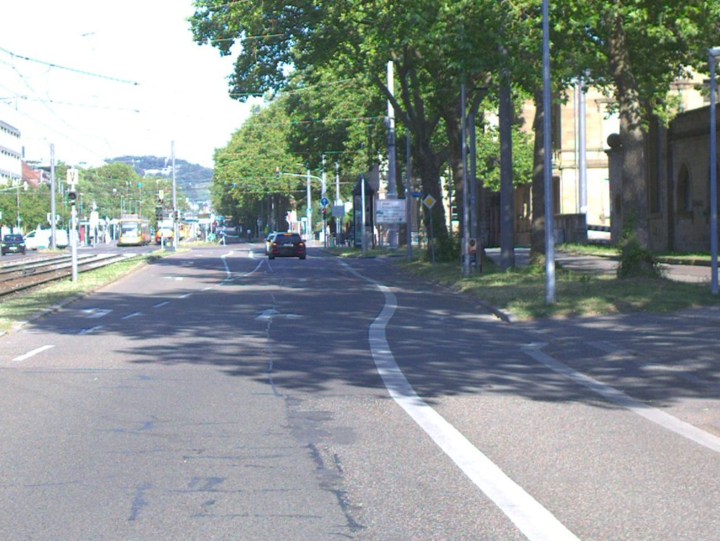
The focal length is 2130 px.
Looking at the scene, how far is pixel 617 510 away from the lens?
1215 cm

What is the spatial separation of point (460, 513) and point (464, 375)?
1158 centimetres

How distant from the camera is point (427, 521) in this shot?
448 inches

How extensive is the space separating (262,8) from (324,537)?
6719cm

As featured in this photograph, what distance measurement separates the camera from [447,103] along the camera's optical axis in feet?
237

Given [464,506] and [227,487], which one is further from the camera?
[227,487]

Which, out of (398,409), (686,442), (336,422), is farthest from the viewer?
(398,409)

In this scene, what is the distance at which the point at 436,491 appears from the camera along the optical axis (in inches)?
501

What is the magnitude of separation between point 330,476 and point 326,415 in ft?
15.3

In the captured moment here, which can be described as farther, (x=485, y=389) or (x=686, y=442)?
(x=485, y=389)

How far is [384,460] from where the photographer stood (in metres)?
14.5

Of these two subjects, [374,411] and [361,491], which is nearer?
[361,491]

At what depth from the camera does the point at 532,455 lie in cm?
1510

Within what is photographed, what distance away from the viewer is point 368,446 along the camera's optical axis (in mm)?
15296

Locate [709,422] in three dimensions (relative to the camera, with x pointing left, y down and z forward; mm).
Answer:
(-2942, 1265, 18100)

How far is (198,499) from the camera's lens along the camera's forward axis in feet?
40.2

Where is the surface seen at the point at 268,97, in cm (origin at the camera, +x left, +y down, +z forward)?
(322, -604, 7508)

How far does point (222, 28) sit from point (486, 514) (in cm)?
6645

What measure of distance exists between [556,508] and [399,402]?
744cm

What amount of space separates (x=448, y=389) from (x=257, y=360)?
15.4ft

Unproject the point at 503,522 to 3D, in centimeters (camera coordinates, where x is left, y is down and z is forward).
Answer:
(-77, 133, 1141)

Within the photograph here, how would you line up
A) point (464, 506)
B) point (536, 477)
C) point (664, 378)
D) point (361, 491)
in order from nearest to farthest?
point (464, 506)
point (361, 491)
point (536, 477)
point (664, 378)

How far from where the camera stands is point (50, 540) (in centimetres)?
1052
